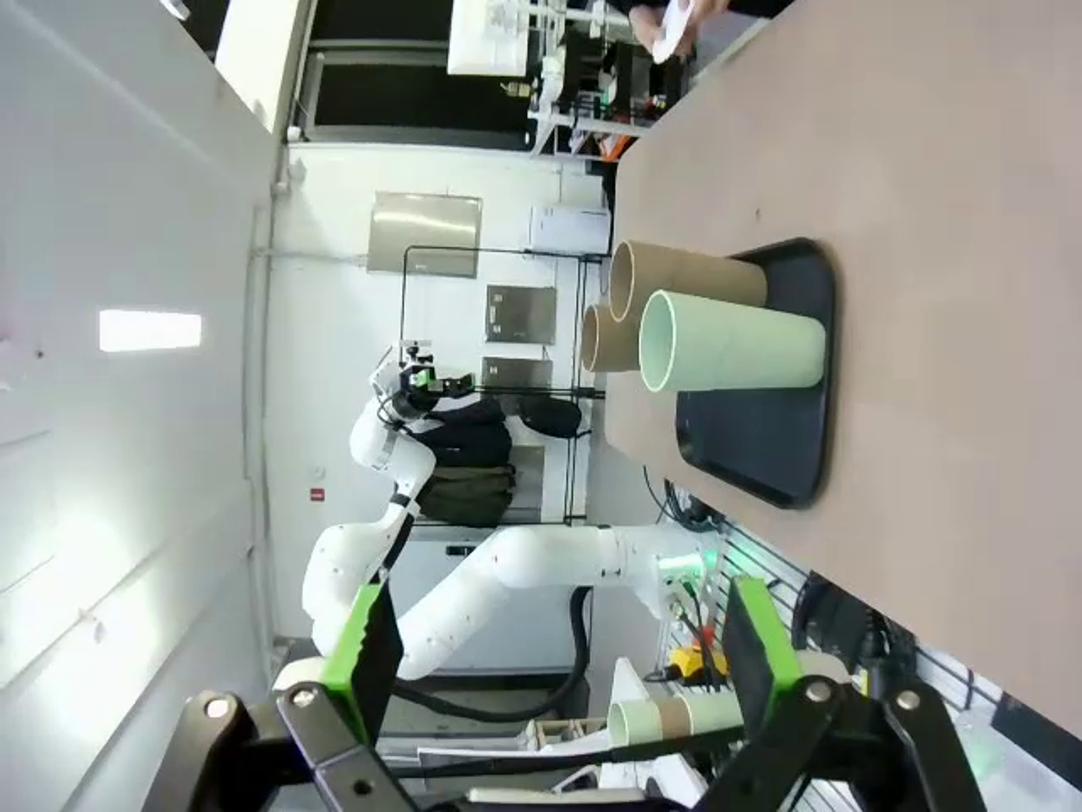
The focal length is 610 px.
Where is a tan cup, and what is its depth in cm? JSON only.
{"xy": [644, 269], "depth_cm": 57.9}
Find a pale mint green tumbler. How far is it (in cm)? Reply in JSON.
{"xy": [700, 345], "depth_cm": 47.8}
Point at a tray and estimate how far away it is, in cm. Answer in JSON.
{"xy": [761, 440], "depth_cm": 63.6}
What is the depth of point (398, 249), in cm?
419.1
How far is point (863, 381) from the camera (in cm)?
46.8
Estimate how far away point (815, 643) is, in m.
0.703
